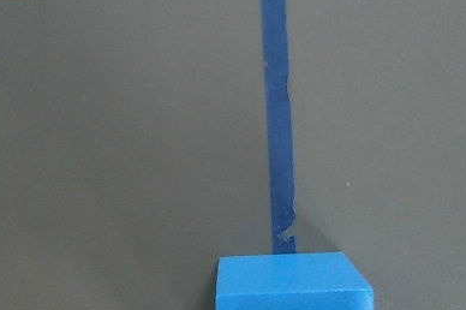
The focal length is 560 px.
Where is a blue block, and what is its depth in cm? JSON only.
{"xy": [328, 298], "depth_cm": 17.1}
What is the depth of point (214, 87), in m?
0.220
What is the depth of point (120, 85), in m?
0.218
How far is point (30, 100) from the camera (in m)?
0.217
